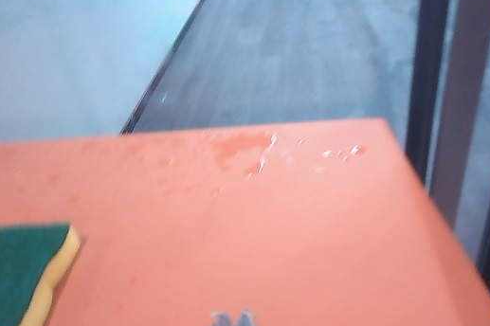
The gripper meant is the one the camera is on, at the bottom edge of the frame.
the sponge seen at (16, 283) sideways distance from gripper ... 18 cm left
sensor-to-sponge seen at (16, 283) distance ... 32 cm
